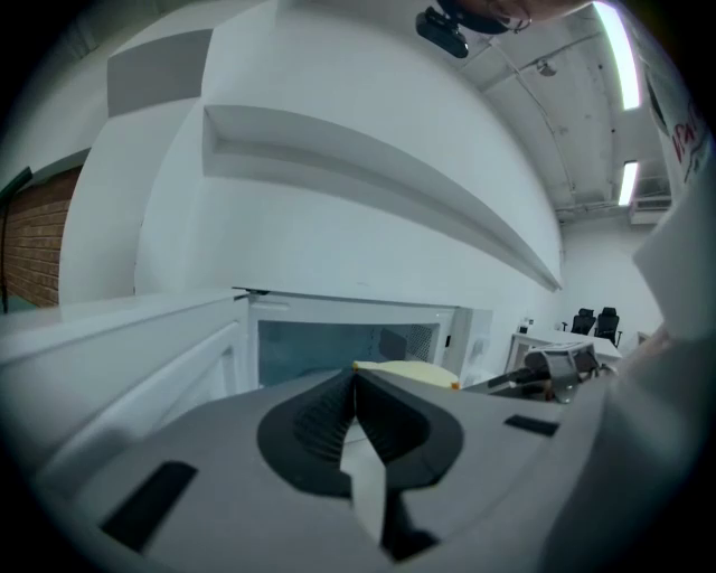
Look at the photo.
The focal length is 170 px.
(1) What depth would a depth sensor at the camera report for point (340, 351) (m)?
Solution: The depth is 0.476 metres.
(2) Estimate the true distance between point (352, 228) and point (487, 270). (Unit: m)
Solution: roughly 0.934 metres
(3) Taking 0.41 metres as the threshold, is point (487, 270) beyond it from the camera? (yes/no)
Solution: yes
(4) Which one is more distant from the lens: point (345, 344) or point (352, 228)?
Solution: Point (352, 228) sits farther back.
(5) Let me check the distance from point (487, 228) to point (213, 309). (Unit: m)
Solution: Around 1.290 metres, point to point.
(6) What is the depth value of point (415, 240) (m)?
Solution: The camera is 0.675 metres from point (415, 240).
